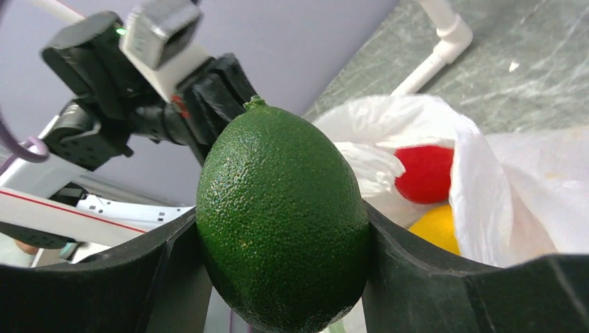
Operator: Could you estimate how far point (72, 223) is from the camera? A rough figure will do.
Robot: ~43cm
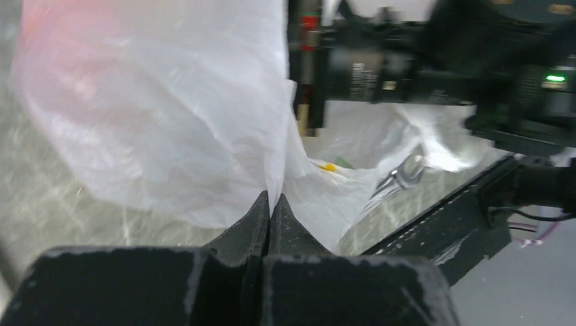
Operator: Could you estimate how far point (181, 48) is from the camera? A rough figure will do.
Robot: ~22cm
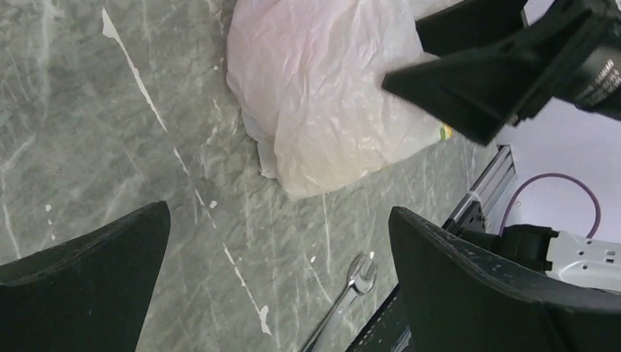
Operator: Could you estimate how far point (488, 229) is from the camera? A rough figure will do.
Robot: ~75cm
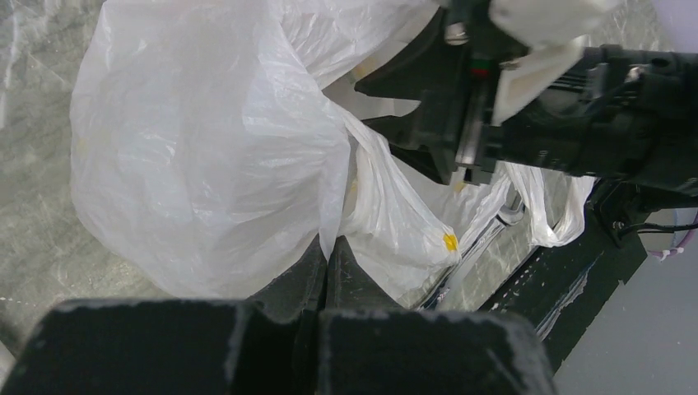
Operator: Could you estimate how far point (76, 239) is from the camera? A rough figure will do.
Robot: ~25cm
